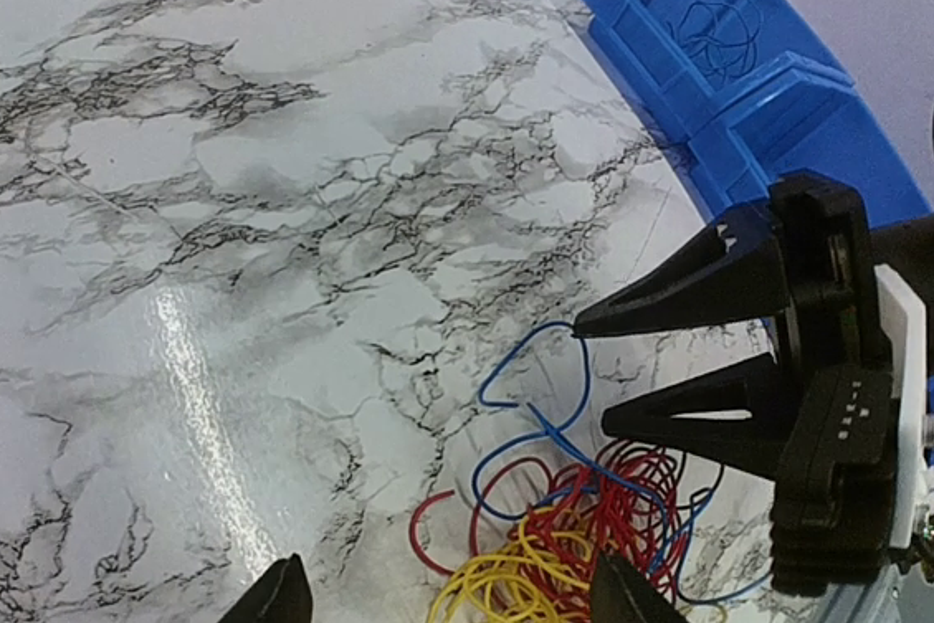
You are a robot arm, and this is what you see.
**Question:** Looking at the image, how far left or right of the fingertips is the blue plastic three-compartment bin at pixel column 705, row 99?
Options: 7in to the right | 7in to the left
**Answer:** 7in to the right

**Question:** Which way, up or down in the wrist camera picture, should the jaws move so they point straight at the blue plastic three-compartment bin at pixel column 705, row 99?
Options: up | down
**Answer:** up

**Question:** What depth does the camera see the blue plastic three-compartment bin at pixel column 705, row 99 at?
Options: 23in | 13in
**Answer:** 13in

